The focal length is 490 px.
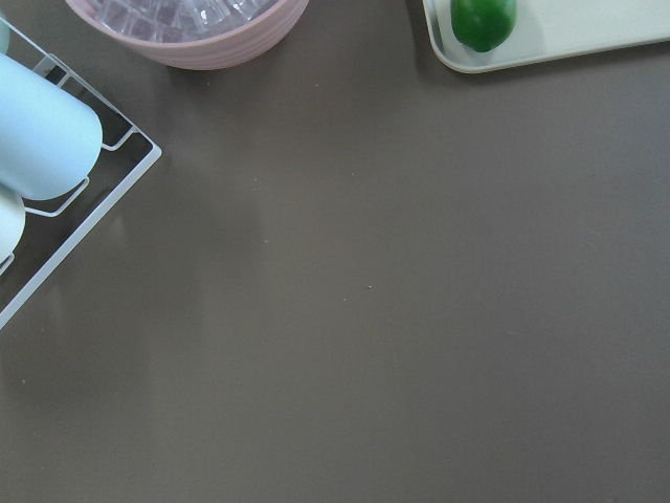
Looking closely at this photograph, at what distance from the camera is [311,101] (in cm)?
40.6

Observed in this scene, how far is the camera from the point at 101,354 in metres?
0.389

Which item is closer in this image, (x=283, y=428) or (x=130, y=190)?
(x=283, y=428)

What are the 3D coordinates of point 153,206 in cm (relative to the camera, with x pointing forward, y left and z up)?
(40.2, 15.0, 3.9)

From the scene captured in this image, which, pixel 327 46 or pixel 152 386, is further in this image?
pixel 327 46

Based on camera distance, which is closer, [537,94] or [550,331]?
[550,331]

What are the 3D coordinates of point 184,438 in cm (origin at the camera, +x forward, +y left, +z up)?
(37.7, 11.7, -14.3)

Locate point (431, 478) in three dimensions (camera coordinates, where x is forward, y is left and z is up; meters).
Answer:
(0.363, -0.072, -0.167)

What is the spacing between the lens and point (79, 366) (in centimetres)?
38.9

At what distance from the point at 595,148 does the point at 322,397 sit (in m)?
0.291

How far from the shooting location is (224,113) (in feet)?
1.342

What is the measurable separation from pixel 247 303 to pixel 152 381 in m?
0.097

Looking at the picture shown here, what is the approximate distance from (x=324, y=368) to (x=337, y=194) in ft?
0.454

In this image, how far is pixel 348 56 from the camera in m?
0.409

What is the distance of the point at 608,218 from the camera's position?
379 mm

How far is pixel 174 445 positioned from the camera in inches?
14.84

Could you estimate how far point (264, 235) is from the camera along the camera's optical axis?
394 mm

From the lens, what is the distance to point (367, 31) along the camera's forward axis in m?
0.411

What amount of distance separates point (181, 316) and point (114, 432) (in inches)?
4.05

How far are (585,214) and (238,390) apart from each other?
0.998ft

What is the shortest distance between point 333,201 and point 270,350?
0.421ft
